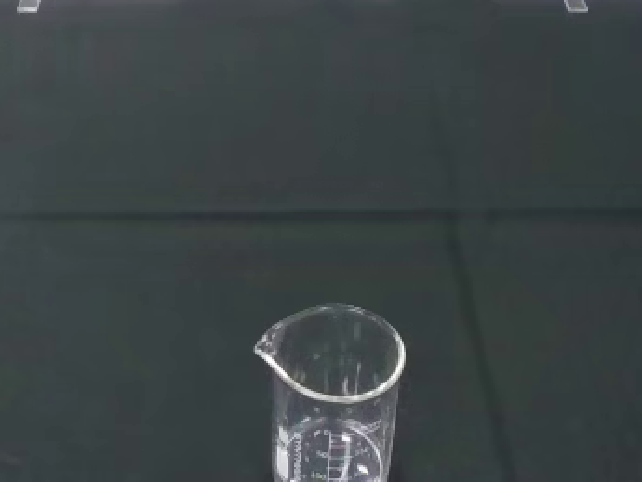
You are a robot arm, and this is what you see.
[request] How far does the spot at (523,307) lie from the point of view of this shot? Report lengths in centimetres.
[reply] Approx. 73.8cm.
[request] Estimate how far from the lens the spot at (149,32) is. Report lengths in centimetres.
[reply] Approx. 99.3cm.
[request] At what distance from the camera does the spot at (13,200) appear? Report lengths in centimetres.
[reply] Approx. 80.5cm.
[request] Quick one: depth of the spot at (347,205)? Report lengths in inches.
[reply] Approx. 32.0in.
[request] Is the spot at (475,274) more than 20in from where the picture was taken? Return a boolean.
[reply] True
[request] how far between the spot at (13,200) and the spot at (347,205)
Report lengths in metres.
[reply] Approx. 0.237m.
